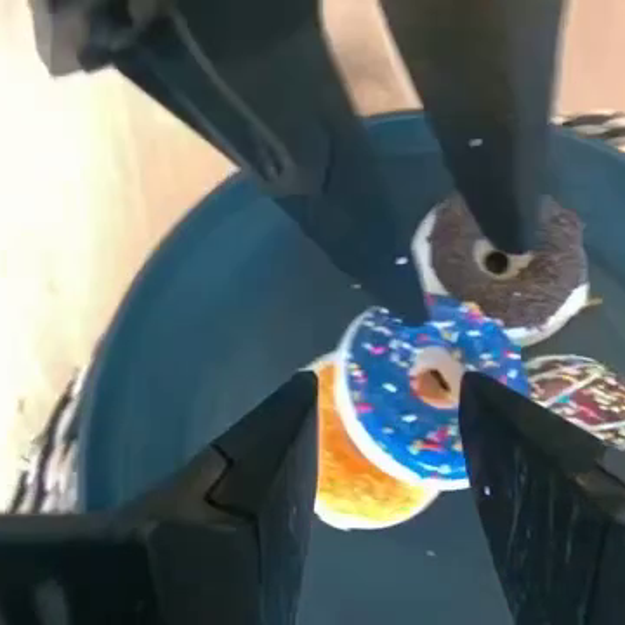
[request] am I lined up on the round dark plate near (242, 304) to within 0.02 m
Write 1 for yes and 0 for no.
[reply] 0
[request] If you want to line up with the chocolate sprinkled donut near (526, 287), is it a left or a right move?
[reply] Right.
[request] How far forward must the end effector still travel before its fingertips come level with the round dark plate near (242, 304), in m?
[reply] ~0.07 m.
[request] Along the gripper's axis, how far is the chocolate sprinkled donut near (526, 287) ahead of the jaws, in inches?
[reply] ~2 in.
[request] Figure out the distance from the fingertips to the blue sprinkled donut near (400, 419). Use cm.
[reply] ~2 cm.
